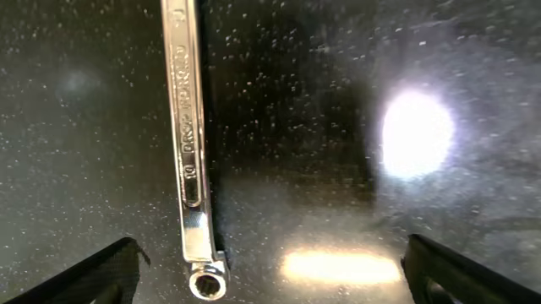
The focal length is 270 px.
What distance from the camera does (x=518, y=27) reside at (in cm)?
8.5

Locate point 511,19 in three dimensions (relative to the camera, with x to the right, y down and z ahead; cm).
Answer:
(7.7, -4.2, 8.5)

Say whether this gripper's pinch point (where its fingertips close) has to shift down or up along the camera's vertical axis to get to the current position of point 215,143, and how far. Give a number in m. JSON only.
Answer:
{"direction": "up", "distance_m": 0.040}

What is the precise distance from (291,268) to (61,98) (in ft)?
0.399

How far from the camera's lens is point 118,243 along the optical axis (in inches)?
3.43

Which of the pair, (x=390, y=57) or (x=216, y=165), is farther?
(x=216, y=165)

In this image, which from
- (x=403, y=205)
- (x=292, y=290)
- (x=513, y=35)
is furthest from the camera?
(x=292, y=290)

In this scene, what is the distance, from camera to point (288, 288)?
0.430 ft

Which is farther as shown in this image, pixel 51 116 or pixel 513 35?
pixel 51 116

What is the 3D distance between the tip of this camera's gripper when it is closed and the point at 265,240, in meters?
0.027

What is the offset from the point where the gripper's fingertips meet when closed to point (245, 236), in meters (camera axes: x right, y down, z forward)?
(-0.009, 0.002, 0.027)

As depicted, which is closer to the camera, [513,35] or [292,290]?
[513,35]

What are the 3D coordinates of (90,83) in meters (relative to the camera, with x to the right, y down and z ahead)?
(-0.067, -0.027, 0.105)

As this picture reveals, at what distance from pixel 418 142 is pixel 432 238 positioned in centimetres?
4.4

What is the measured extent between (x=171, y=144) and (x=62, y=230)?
0.254ft

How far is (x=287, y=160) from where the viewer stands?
10.9 centimetres

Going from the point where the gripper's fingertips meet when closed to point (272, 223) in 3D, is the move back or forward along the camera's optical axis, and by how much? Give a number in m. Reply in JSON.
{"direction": "forward", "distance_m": 0.023}

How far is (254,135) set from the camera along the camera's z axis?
107mm

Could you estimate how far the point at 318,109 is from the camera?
101 millimetres

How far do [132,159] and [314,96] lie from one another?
79 millimetres

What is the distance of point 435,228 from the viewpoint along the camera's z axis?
11.2cm

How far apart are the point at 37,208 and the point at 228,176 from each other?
0.315 ft

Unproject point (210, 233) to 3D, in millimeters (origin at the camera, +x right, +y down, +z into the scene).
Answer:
(-24, 35, 120)

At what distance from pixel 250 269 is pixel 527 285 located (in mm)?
119

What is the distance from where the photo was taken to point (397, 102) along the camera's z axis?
9.7 centimetres

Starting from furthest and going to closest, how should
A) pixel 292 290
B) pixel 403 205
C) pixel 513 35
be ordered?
pixel 292 290
pixel 403 205
pixel 513 35

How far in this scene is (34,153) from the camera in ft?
0.389
